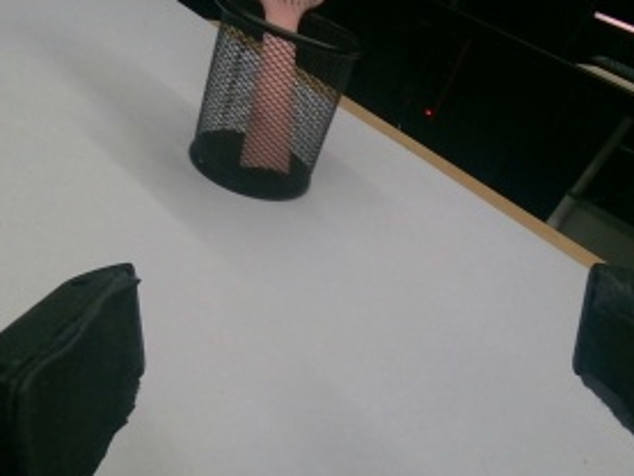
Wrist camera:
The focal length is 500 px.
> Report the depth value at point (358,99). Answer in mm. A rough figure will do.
1796
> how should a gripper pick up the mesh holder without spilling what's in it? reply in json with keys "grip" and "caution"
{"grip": "close gently around the sides and keep it upright", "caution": "don't squeeze hard, the thin mesh could bend, and avoid tipping it"}
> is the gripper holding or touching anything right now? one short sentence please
no, the gripper's jaws are open with nothing between them.
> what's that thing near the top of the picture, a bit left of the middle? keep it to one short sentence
it's a black wire mesh pen cup with a pink long-handled item standing in it.
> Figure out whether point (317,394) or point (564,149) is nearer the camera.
point (317,394)
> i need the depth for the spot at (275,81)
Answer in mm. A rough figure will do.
272
